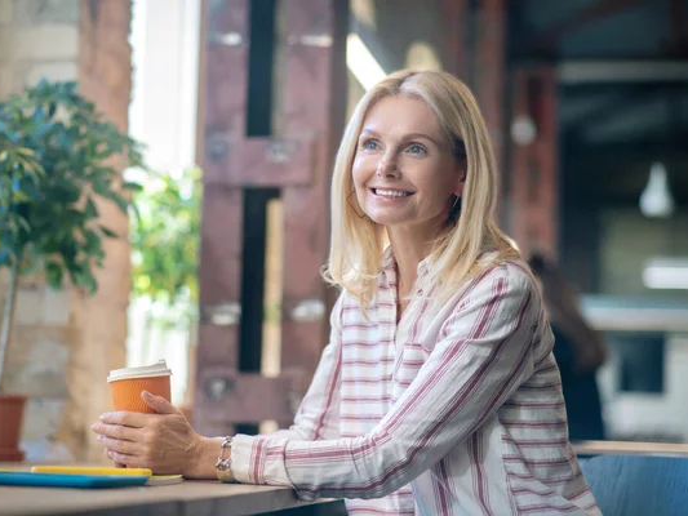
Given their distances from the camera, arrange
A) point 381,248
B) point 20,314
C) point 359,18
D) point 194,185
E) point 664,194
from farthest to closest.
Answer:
point 664,194
point 194,185
point 359,18
point 20,314
point 381,248

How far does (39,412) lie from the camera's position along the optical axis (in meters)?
2.61

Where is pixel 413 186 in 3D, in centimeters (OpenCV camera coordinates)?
(11, -11, 171)

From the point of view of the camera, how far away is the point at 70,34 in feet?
8.72

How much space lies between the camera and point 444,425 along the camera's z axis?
4.79 feet

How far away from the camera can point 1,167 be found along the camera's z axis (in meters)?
2.00

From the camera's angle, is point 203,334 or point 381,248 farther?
point 203,334

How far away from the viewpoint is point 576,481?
1.57 m

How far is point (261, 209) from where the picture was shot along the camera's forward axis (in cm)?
282

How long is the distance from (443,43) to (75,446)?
10.1 ft

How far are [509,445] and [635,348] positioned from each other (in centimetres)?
859

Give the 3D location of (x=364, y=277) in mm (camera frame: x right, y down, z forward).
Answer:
(35, 34, 1838)

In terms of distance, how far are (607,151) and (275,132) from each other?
9.76m

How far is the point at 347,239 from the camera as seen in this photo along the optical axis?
1906mm

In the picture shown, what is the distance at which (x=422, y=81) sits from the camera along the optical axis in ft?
5.69

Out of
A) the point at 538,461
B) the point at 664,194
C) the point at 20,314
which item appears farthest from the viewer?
the point at 664,194

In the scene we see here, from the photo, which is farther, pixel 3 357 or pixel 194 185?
pixel 194 185

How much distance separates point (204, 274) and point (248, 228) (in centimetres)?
17

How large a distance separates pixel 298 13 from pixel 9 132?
0.97 m

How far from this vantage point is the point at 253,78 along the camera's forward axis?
283 cm

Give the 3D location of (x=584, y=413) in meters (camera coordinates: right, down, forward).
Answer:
(0.84, 0.55, 3.77)

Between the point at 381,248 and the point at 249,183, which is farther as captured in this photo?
the point at 249,183

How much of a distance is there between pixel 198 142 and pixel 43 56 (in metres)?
4.08
